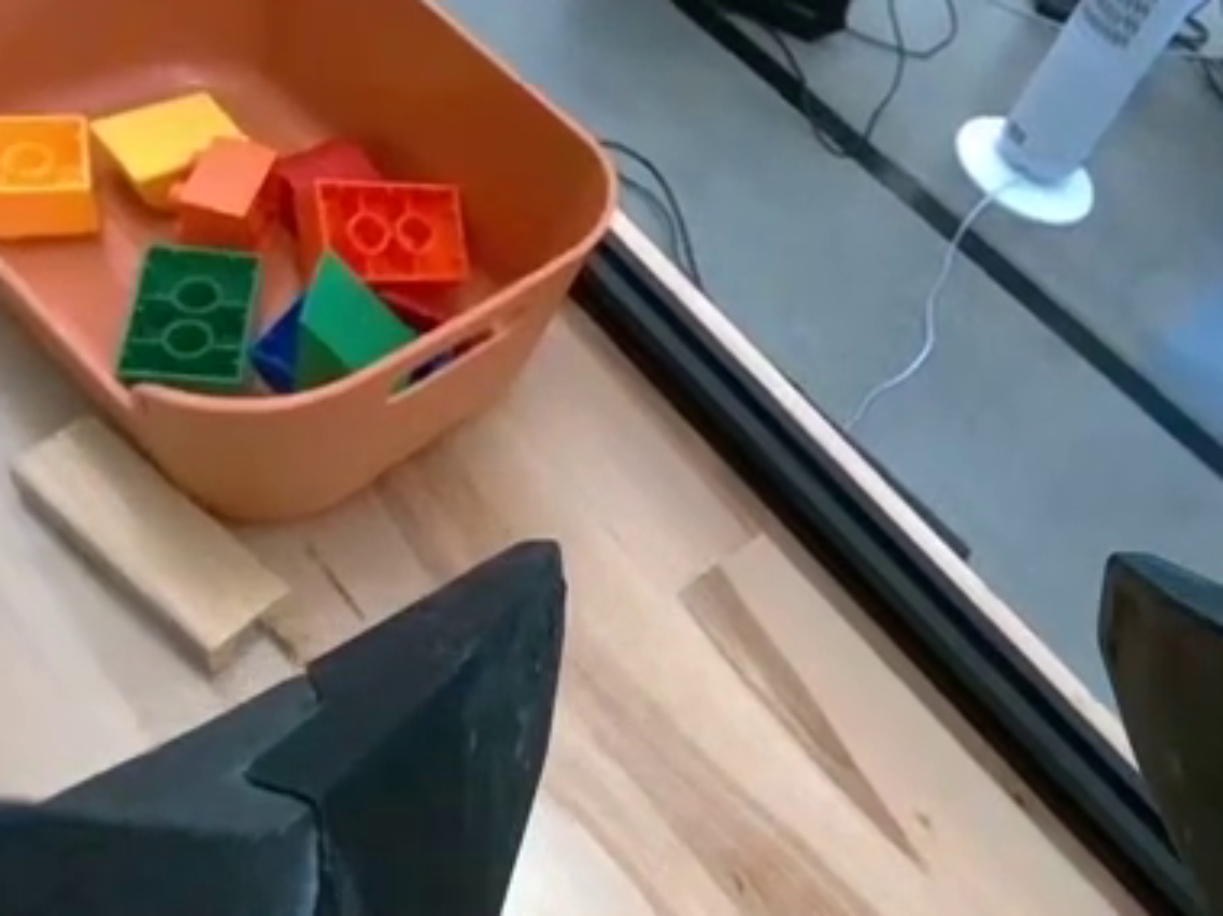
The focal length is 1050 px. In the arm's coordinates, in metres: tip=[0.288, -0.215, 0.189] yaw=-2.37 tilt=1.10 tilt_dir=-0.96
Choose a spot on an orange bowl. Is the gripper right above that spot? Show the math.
Orange bowl: at (182, 182)
Going straight down, the gripper lands: below the image
Gap right in the image: about -0.146 m
Gap up in the image: about 0.211 m
Image right, in the arm's axes = (cos(yaw), sin(yaw)) = (cos(-2.37), sin(-2.37)) = (-0.717, -0.697)
Image up, in the arm's axes = (-sin(yaw), cos(yaw)) = (0.697, -0.717)
Move = gap right * image right + gap up * image up = -0.146 * (-0.717, -0.697) + 0.211 * (0.697, -0.717) = (0.252, -0.050) m
New position = tip + move = (0.288, -0.215) + (0.252, -0.050) = (0.540, -0.265) m
Distance to move = sqrt(0.252^2 + (-0.050)^2) = 0.257 m
Lined up (within 0.02 m)? 0.257 >= 0.02, so no
